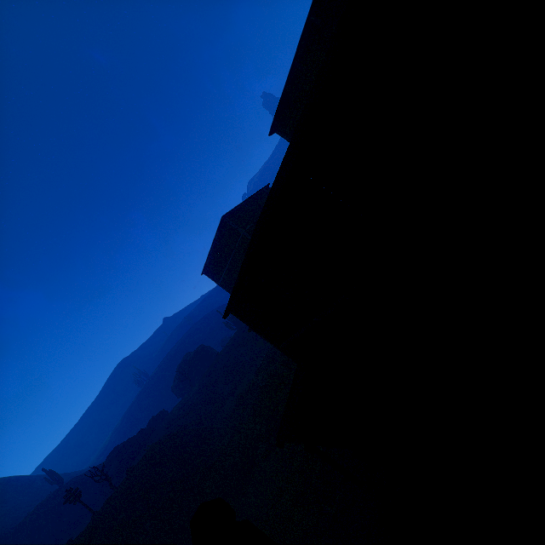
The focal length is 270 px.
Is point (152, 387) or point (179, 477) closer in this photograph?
point (179, 477)

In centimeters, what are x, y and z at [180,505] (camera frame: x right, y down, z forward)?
(-645, 1640, 1919)

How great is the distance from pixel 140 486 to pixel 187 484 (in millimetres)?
4517

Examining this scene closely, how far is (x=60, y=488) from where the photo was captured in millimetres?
39844

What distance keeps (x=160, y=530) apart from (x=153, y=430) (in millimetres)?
26547

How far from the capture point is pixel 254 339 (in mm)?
44156

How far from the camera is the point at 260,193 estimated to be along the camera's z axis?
1071 inches

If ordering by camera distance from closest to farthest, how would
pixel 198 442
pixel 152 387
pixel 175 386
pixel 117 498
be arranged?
pixel 117 498
pixel 198 442
pixel 175 386
pixel 152 387

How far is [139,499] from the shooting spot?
20391mm

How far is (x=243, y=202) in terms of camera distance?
25.0 metres

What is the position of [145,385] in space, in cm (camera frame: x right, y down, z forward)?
(-3501, 3103, 7494)

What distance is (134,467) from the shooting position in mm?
25953

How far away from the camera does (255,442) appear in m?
18.2

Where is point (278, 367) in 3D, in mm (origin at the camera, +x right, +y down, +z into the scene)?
(433, 7421, 21297)

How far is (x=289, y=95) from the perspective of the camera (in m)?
12.0

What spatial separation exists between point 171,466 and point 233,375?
660 inches

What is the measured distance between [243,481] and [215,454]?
18.0 ft

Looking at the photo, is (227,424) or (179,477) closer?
(179,477)

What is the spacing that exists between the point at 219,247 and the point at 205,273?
4.57 metres

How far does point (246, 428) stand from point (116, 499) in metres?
12.9

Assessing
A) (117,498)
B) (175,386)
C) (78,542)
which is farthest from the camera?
(175,386)

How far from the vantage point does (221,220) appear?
75.7 feet

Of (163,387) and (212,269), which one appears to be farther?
(163,387)
